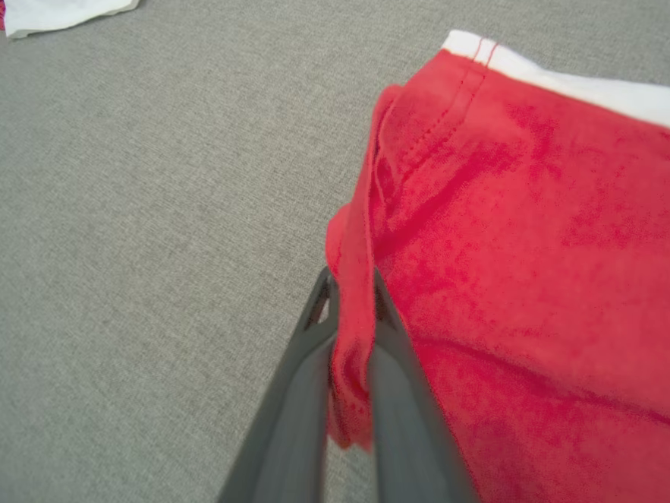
> Point (662, 20) is less than 3.3 inches from camera, true?
No.
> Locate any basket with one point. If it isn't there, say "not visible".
not visible
